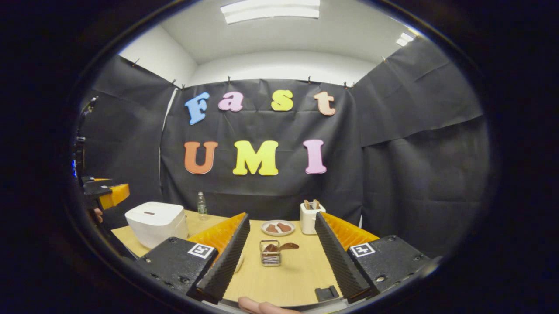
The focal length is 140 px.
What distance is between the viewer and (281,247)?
35.7 centimetres

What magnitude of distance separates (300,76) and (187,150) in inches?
59.29

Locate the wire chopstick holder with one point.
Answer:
[270,254]

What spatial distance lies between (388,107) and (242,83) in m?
1.39

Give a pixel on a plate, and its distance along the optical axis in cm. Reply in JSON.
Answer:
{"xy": [278, 227], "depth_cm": 74.6}

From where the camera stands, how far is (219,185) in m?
1.03

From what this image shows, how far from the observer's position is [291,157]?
1093 mm

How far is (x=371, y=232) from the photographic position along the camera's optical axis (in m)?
0.78

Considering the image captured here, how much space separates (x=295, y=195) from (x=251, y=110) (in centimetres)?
91.1

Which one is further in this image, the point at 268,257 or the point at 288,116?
the point at 288,116

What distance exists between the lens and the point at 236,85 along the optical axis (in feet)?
3.99

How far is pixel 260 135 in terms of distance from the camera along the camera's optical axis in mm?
1141

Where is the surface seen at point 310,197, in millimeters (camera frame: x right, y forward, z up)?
(233, 1036, -333)

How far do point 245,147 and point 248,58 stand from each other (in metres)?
2.00

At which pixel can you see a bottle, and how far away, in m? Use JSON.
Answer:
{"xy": [201, 206], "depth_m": 0.775}

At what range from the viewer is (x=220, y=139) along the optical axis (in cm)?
109.8

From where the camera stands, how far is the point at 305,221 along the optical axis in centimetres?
67.5

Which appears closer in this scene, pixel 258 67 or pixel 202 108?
pixel 202 108

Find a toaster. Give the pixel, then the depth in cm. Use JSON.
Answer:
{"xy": [310, 216], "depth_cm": 66.3}

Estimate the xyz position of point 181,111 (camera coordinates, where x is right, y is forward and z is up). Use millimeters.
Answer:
(-1025, 1083, 563)
